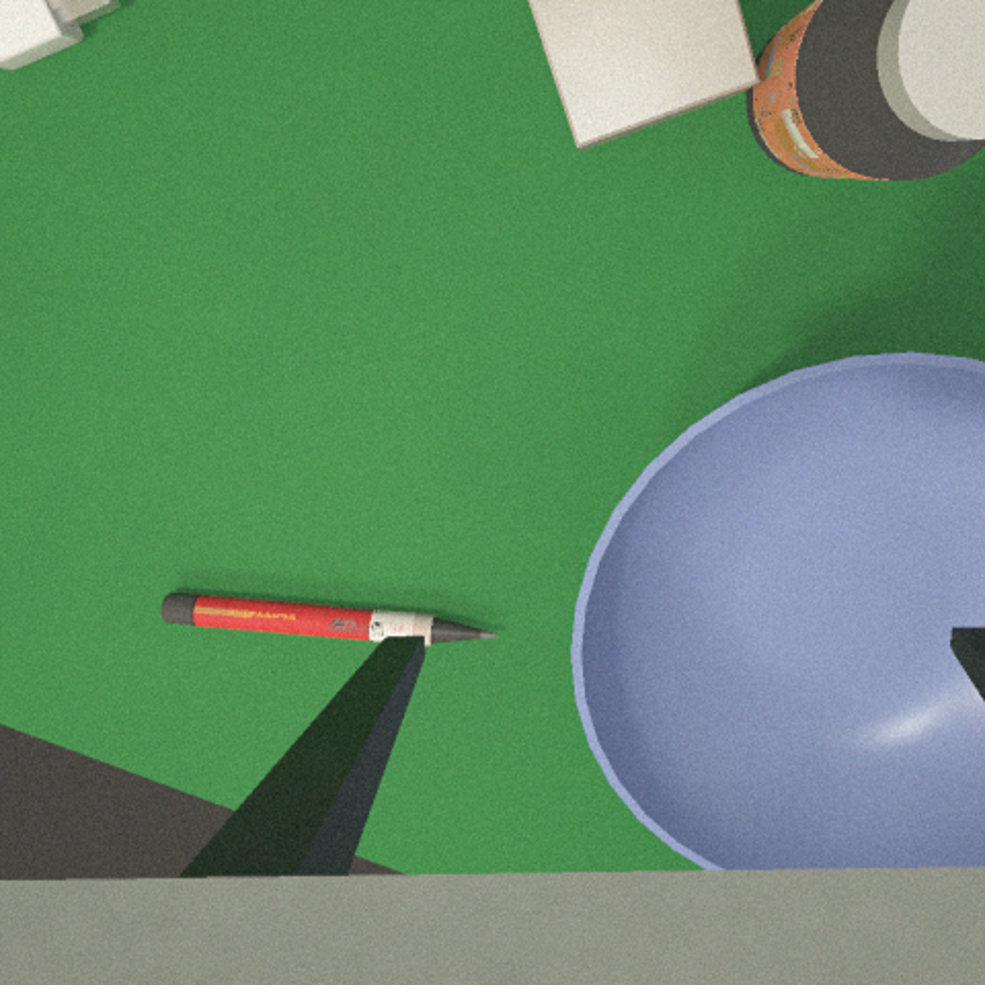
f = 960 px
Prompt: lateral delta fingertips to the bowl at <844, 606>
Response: For the bowl at <844, 606>: 6.6 centimetres to the right.

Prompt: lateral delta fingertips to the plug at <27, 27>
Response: For the plug at <27, 27>: 17.0 centimetres to the left.

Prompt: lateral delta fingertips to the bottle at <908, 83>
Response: For the bottle at <908, 83>: 3.7 centimetres to the right.

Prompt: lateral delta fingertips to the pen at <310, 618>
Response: For the pen at <310, 618>: 11.4 centimetres to the left.

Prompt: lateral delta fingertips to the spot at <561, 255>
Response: For the spot at <561, 255>: 2.8 centimetres to the left.

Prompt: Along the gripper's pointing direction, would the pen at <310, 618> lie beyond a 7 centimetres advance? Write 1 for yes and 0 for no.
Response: 1

